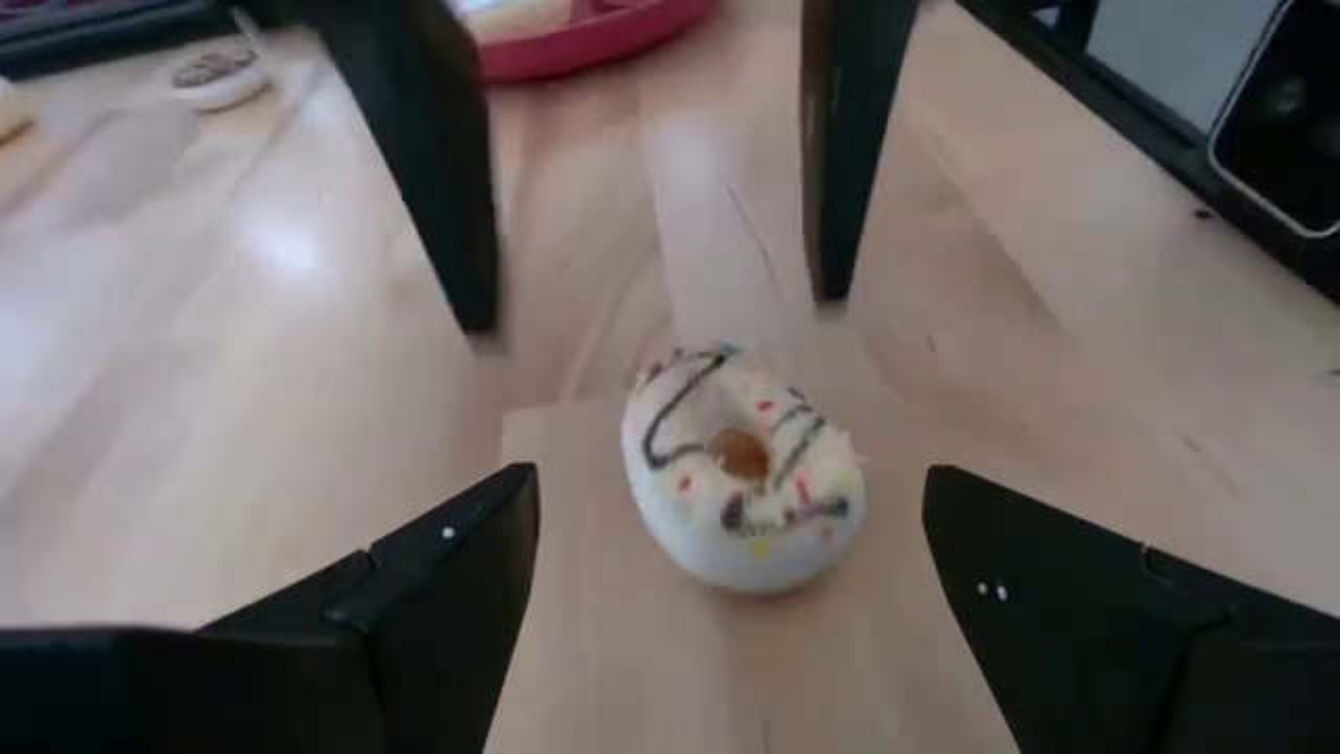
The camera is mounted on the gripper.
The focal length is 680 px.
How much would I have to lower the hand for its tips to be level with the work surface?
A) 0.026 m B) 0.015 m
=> A) 0.026 m
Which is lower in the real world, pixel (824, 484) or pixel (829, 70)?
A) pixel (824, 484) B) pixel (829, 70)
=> A) pixel (824, 484)
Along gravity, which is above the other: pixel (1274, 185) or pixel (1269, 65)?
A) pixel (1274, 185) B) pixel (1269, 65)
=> B) pixel (1269, 65)
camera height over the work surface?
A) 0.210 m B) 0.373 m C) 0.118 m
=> C) 0.118 m
